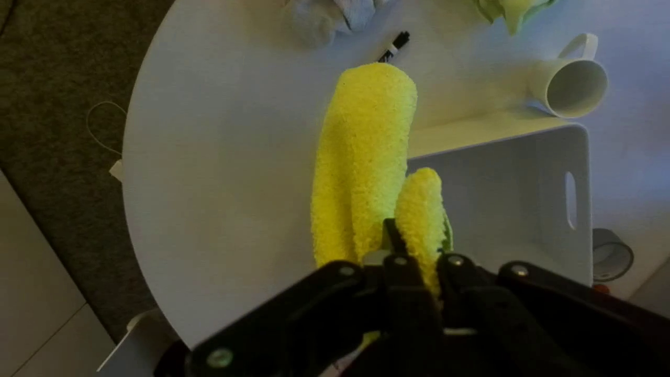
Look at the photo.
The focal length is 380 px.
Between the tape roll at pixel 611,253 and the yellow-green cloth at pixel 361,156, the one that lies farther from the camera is the tape roll.
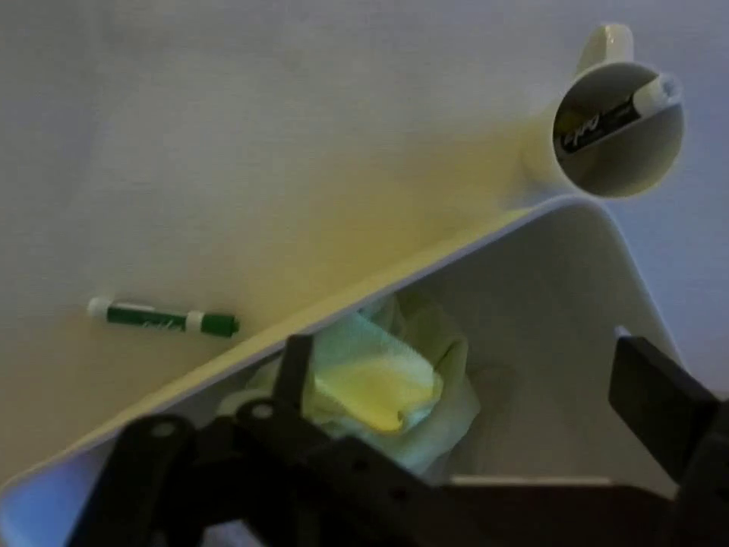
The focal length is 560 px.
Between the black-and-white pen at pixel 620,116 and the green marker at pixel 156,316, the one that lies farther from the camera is the green marker.
